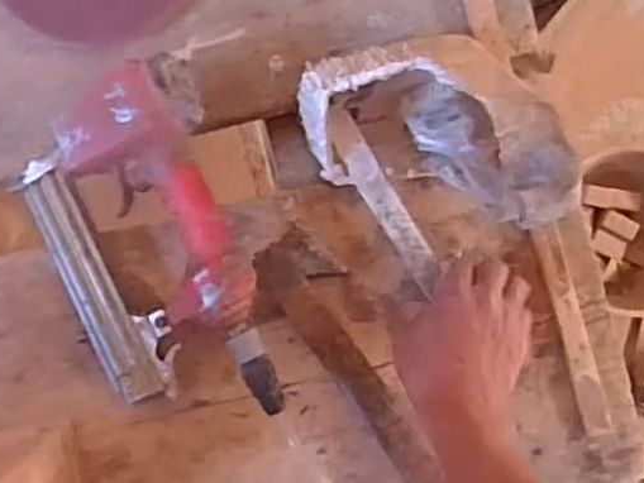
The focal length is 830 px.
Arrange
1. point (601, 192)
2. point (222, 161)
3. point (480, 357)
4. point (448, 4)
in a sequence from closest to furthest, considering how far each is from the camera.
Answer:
1. point (480, 357)
2. point (448, 4)
3. point (222, 161)
4. point (601, 192)

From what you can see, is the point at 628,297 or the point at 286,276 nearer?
the point at 286,276

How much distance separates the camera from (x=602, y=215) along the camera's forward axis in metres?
1.428

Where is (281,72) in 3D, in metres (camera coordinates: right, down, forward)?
(-0.035, -0.144, 0.705)

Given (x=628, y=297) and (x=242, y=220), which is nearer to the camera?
(x=242, y=220)

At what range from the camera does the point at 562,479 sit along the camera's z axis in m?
0.694

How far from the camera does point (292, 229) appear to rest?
0.684 m

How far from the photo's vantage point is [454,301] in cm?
61.6

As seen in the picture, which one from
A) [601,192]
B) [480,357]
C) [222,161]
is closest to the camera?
[480,357]

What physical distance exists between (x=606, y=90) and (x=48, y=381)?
1180 mm

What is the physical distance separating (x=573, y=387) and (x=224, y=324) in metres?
0.304

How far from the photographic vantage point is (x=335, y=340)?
666mm

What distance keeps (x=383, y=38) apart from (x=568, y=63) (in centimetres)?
87.8

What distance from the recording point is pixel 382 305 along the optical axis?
2.273 feet

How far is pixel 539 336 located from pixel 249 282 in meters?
0.261

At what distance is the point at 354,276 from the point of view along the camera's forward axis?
0.701 metres

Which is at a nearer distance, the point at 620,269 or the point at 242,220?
the point at 242,220

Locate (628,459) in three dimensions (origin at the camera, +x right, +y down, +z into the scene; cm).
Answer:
(25.7, 18.3, 69.7)

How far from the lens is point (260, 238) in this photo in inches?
27.04

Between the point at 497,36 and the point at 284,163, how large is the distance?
0.217 m

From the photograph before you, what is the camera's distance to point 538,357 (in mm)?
710

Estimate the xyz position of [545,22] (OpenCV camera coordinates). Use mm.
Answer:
(391, -383, 1450)

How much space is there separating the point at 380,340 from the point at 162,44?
306mm
